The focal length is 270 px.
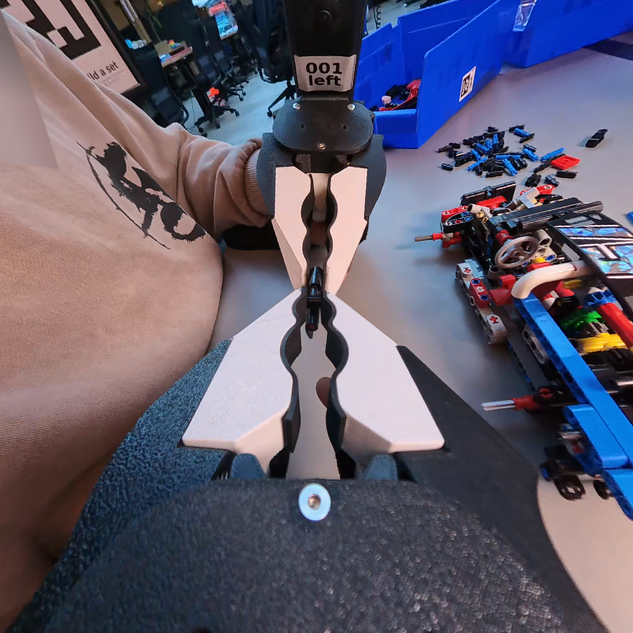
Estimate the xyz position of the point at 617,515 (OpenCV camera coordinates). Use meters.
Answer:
(0.137, 0.090, 0.121)

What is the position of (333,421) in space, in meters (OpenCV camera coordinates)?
(0.005, 0.030, 0.076)

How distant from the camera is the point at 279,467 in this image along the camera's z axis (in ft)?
0.57

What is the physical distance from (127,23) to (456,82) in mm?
6778

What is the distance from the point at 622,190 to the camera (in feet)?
0.76

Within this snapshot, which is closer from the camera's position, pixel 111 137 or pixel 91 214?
pixel 91 214

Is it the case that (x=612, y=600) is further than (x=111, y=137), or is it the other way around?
(x=111, y=137)

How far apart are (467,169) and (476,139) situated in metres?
0.07

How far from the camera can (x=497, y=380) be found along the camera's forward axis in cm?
16.9

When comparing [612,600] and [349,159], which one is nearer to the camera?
[612,600]

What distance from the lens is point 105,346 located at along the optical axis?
0.18 meters

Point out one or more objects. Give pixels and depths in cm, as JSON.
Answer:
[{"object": "grey steering wheel", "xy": [517, 255], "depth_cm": 16.6}, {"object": "half-built car", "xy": [561, 308], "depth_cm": 15.4}]

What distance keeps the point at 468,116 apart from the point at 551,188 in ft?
0.88

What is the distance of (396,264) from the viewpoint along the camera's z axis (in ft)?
0.84

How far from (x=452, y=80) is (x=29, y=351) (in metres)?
0.53

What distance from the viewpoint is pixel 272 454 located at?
0.242 feet

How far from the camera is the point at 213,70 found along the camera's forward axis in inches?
149.77

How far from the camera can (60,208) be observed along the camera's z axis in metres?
0.19
